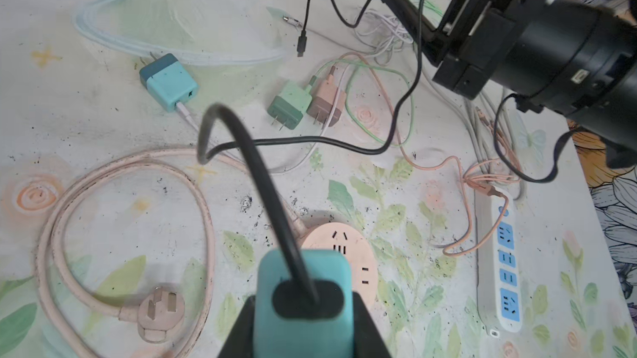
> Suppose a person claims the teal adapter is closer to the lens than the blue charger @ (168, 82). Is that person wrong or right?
right
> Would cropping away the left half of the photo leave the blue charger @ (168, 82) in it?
no
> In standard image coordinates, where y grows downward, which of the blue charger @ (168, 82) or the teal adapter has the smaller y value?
the blue charger
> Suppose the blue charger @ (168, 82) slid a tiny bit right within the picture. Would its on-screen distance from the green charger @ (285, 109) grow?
no
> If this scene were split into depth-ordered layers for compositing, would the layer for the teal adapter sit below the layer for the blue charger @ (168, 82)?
no
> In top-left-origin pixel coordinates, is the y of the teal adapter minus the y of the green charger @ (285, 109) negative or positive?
positive
